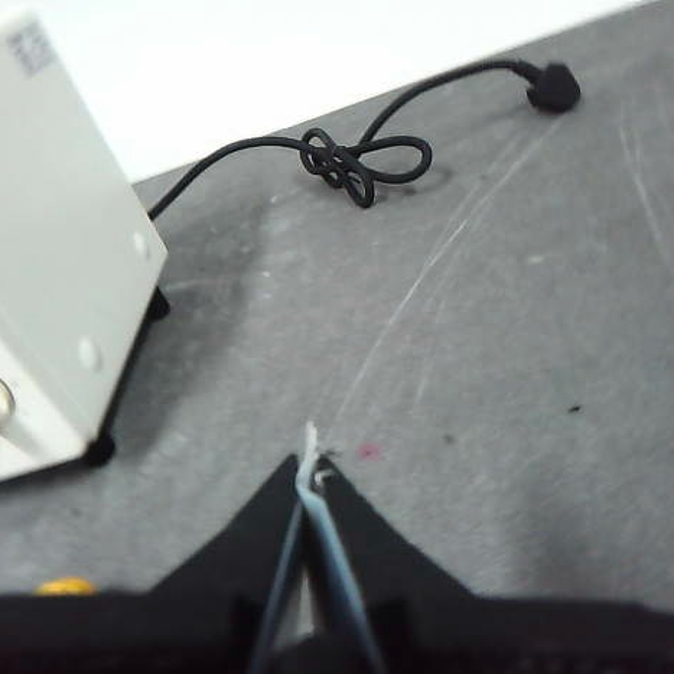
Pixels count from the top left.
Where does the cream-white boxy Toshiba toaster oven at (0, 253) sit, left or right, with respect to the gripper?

The answer is left.

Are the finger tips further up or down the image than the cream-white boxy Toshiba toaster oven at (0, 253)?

In the image, the finger tips appear further down.

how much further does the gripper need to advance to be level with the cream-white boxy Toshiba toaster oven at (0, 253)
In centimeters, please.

17.2 cm forward.

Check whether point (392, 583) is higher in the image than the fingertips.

No.

